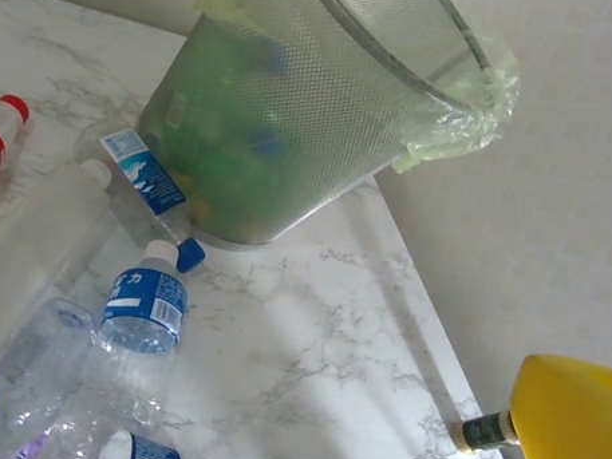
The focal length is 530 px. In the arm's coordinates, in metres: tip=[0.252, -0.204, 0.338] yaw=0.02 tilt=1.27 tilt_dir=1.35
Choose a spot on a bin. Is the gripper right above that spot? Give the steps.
Bin: at (327, 71)
Where the gripper would land: below the picture
Offset right in the picture ≈ 0.124 m
Offset up in the picture ≈ 0.279 m
Picture right, in the arm's axes = (cos(yaw), sin(yaw)) = (cos(0.02), sin(0.02)) = (1.000, 0.020)
Picture up, in the arm's axes = (-sin(yaw), cos(yaw)) = (-0.020, 1.000)
Move = offset right · picture right + offset up · picture up = 0.124 · (1.000, 0.020) + 0.279 · (-0.020, 1.000) = (0.118, 0.281) m
New position = tip + move = (0.252, -0.204) + (0.118, 0.281) = (0.370, 0.077) m
Length of the move = √(0.118² + 0.281²) = 0.305 m
Lined up (within 0.02 m)? 0.305 ≥ 0.02, so no
